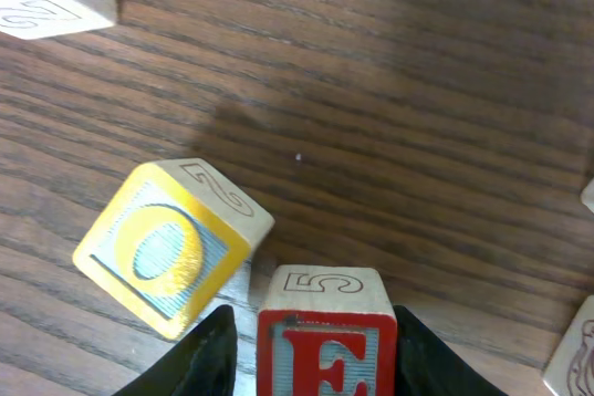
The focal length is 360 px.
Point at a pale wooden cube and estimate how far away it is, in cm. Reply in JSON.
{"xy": [34, 18], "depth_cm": 9.1}
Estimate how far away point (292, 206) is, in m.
0.104
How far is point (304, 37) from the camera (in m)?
0.097
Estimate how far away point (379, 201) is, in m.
0.102
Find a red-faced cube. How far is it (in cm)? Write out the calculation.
Location: (327, 324)
Endpoints: (258, 331), (396, 331)
Size in pixels = 396 - 258 = 138 px
Actual size ≈ 2.9 cm
Depth = focal length × actual size / size in pixels = 360 × 2.9 / 138 = 7.6 cm
